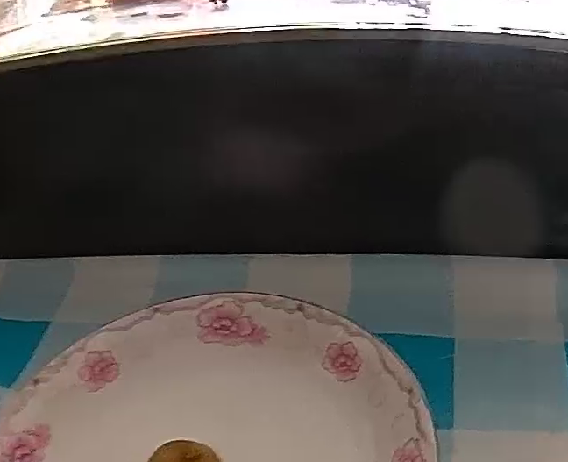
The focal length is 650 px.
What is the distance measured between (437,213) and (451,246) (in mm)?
22

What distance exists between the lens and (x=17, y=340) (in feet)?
1.103

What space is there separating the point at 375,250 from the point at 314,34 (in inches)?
4.87

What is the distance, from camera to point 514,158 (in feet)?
0.979

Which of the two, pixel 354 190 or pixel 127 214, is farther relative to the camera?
pixel 127 214

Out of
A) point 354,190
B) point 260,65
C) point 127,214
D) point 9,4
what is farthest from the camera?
point 9,4

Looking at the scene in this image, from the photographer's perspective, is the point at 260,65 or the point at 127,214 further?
the point at 127,214

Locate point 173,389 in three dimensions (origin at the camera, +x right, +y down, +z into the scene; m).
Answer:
(-0.049, 0.070, 0.282)

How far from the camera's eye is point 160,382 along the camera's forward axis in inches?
11.20

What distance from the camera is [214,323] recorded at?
29.5 centimetres

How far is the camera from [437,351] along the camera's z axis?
296 millimetres

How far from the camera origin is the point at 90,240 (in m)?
0.376

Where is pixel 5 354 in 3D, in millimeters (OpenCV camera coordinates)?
(-151, 64, 328)

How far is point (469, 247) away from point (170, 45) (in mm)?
179

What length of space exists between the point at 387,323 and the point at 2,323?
0.215 m

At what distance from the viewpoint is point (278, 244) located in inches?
13.97

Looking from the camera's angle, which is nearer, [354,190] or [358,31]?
[358,31]

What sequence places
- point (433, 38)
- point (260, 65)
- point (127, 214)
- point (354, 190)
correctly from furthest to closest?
point (127, 214) > point (354, 190) > point (260, 65) > point (433, 38)

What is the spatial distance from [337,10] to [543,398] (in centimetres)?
19.5

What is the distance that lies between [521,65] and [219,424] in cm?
20.3

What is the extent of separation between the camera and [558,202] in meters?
0.308

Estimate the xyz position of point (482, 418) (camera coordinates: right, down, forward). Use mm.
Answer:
(86, 76, 262)

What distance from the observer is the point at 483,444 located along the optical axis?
252 mm
